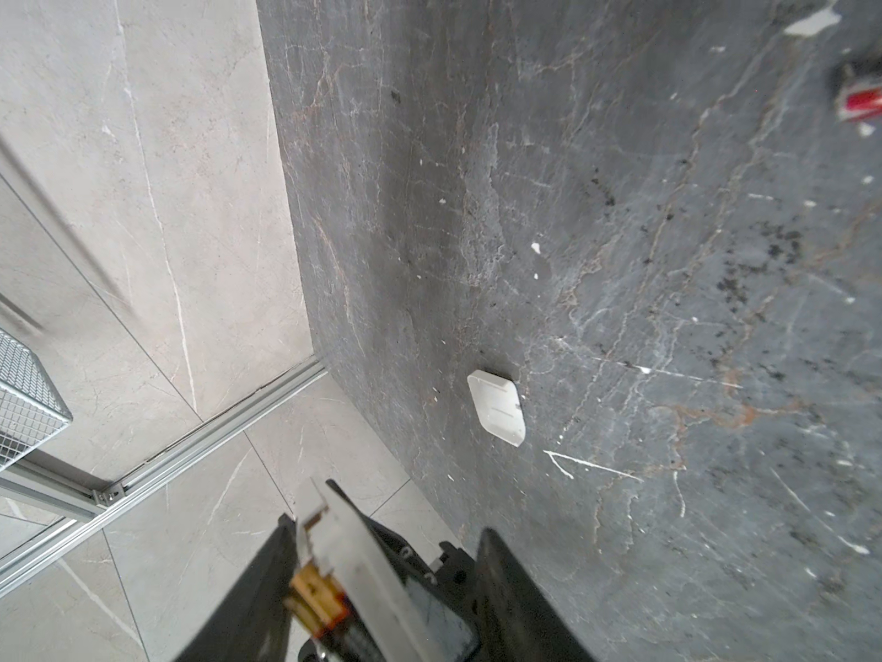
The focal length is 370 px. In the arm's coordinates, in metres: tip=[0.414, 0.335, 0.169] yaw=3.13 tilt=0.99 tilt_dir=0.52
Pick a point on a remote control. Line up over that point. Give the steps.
Remote control: at (362, 550)
Spot straight below the gripper: (676, 276)
Offset right in the picture ≈ 0.002 m
Offset up in the picture ≈ 0.026 m (as if seen from straight overhead; perspective puts the point's pixel below the landing spot)
Picture right, in the arm's axes = (cos(yaw), sin(yaw)) = (cos(3.13), sin(3.13)) = (-1.000, 0.012)
Picture up, in the arm's axes = (-sin(yaw), cos(yaw)) = (-0.012, -1.000)
Move = offset right × picture right + offset up × picture up = 0.002 × (-1.000, 0.012) + 0.026 × (-0.012, -1.000) = (-0.002, -0.026) m
Target = tip + move = (0.414, 0.335) + (-0.002, -0.026) = (0.412, 0.309) m
Length of the move = √((-0.002)² + (-0.026)²) = 0.026 m
Lined up already (within 0.02 m)? 0.026 ≥ 0.02, so no
